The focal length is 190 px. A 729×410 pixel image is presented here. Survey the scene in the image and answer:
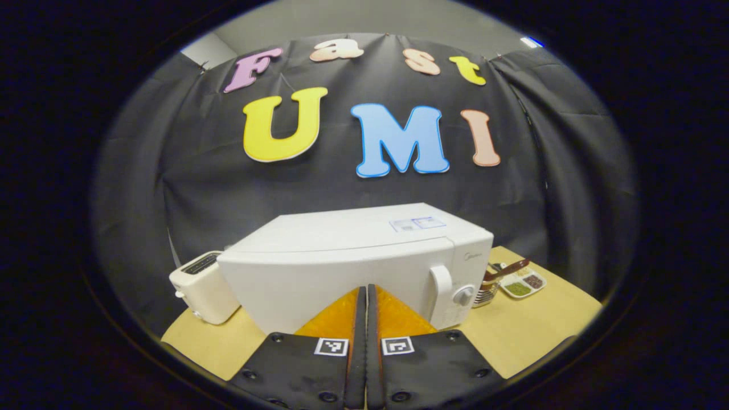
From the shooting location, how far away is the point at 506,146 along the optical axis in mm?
659

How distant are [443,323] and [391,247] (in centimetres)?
24.6

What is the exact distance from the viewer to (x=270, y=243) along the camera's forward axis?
0.857 ft

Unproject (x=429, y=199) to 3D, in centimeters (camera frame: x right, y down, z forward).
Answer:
(24.1, -3.6, 65.4)

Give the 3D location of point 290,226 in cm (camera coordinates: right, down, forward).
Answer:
(-15.8, 4.5, 36.0)

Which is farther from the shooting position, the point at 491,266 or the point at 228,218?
the point at 228,218

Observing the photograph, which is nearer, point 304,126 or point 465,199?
point 304,126

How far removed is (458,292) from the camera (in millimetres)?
252

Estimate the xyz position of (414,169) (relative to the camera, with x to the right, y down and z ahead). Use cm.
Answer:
(18.2, -15.9, 63.8)

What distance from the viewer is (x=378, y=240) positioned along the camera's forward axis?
25.7cm

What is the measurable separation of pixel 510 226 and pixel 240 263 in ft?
3.267

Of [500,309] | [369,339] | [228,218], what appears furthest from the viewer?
[228,218]

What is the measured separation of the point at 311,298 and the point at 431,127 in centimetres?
73.2

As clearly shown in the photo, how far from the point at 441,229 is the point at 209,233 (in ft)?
2.687

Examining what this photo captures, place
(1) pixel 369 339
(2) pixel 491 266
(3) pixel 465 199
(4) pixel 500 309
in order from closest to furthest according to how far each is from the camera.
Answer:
(1) pixel 369 339
(4) pixel 500 309
(2) pixel 491 266
(3) pixel 465 199

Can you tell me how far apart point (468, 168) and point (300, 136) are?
66.5cm

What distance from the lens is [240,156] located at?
53.1 cm

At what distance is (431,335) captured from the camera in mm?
67

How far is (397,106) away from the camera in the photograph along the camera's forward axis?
23.63 inches

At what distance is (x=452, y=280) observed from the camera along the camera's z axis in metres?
0.241

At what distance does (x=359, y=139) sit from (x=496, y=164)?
2.083 feet

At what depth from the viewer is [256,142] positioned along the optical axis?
1.770 ft

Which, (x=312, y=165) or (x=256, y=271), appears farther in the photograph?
(x=312, y=165)
